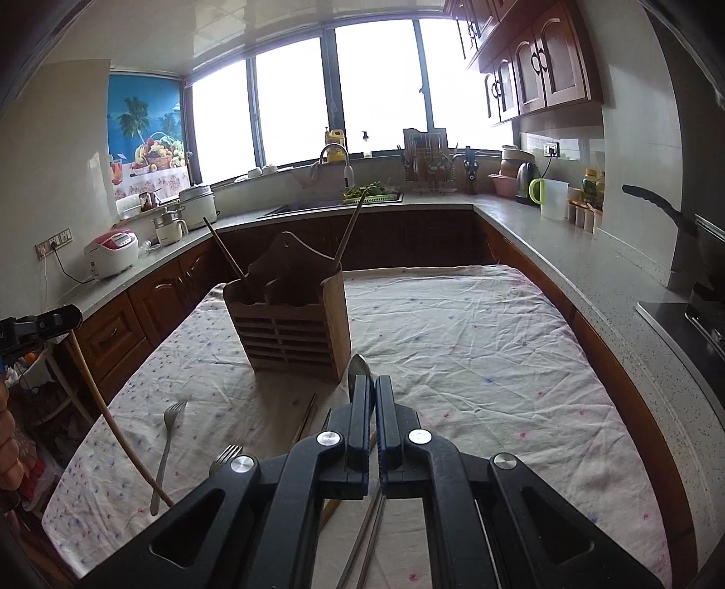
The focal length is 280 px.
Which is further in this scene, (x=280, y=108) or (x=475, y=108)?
(x=280, y=108)

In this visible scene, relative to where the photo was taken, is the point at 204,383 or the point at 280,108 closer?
the point at 204,383

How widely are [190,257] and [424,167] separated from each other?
55.62 inches

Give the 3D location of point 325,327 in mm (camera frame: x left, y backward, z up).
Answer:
(50, -318, -19)

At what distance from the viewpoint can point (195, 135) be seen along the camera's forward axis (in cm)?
177.3

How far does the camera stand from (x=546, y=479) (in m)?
0.194

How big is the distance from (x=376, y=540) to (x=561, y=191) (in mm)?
1192

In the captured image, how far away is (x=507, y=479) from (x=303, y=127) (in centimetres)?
228.7

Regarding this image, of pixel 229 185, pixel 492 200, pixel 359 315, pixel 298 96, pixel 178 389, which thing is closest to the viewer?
pixel 178 389

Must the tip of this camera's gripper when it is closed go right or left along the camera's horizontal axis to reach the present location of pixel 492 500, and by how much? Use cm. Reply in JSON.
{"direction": "right", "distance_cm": 3.3}

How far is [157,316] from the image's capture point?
40.62 inches

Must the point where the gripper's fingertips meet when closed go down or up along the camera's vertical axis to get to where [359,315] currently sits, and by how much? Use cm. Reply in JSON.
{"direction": "up", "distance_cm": 2.9}

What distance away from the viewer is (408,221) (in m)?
1.289

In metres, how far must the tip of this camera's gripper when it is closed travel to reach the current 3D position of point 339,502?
0.167

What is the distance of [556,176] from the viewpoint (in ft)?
3.857

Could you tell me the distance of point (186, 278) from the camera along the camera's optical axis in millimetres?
1220

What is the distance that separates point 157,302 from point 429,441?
1386mm

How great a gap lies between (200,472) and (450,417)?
29.5cm

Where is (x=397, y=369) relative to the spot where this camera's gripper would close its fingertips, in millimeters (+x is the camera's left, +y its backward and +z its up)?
(-38, -242, -43)

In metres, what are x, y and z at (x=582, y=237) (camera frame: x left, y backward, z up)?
(-0.695, -0.684, 0.239)

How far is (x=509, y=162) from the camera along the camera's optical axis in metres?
1.295

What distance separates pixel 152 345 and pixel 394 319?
116.4cm

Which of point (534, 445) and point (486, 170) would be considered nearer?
point (534, 445)

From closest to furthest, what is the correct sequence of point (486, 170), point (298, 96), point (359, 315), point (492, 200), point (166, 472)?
point (166, 472)
point (359, 315)
point (492, 200)
point (486, 170)
point (298, 96)

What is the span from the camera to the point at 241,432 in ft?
0.956

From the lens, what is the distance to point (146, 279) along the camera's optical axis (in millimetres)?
956

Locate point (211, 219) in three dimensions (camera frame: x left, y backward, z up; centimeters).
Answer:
(111.8, -168.8, 64.7)
